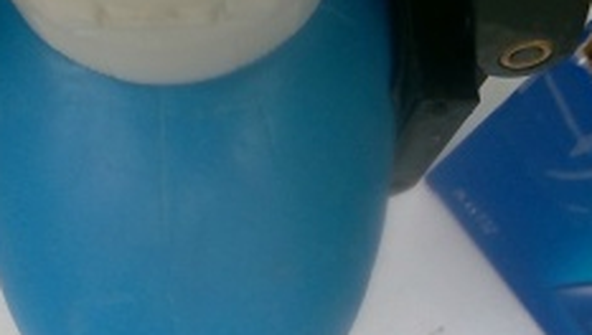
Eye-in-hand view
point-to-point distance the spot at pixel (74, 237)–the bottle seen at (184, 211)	16 mm
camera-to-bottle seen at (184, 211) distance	72 mm
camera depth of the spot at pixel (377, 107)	82 mm
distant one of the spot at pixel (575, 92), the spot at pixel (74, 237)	the spot at pixel (575, 92)
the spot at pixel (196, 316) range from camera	75 mm
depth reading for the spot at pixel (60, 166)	72 mm
